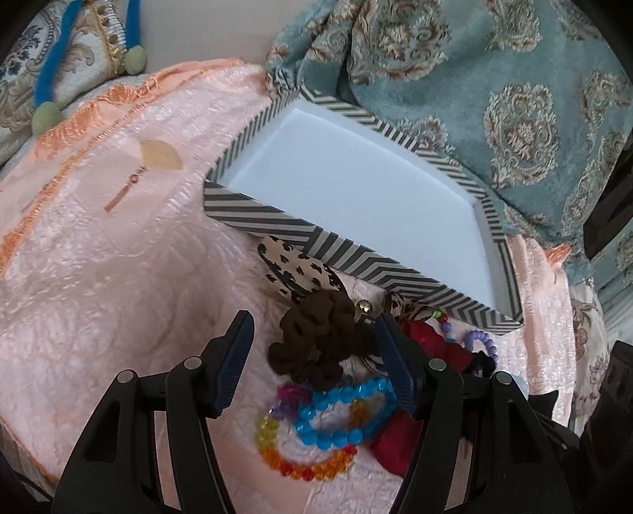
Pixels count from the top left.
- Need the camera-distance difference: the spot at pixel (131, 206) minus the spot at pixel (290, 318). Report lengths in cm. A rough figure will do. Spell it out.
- Four centimetres
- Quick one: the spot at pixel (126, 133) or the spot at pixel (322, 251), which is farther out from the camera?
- The spot at pixel (126, 133)
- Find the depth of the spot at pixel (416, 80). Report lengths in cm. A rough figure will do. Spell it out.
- Twenty-nine centimetres
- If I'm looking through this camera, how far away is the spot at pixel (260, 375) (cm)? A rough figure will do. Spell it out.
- Thirteen centimetres
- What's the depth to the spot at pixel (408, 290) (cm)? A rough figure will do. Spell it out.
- Eighteen centimetres
